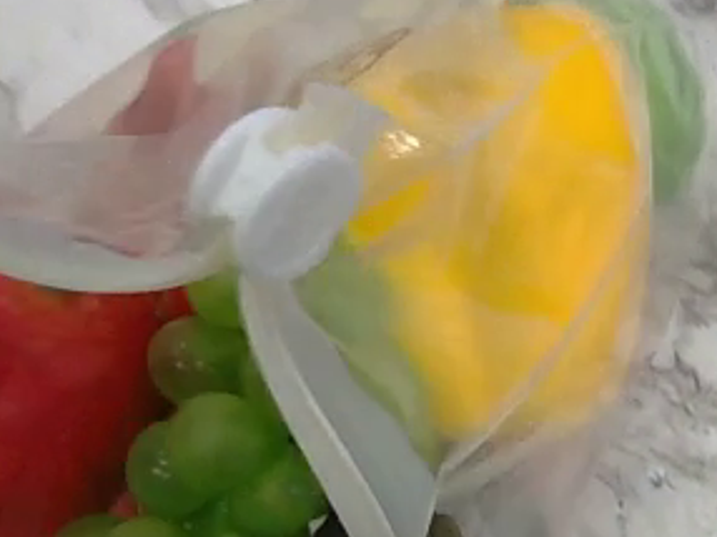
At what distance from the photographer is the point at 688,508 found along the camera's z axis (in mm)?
336

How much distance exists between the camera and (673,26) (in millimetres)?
354

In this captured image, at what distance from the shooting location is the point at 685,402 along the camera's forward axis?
1.120 ft

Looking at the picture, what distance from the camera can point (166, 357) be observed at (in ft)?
0.699

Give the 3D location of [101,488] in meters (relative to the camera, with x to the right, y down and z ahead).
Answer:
(-0.056, 0.048, 0.215)

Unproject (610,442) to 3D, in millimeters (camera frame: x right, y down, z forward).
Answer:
(90, 62, 342)

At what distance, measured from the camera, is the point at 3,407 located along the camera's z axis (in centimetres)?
20.1

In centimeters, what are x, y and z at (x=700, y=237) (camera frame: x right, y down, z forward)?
(12.3, -1.2, 34.9)

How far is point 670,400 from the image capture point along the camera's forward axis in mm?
342

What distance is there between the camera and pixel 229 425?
0.197 meters

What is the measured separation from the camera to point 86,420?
0.207 meters

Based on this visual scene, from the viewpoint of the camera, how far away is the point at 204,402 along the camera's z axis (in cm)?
20.1
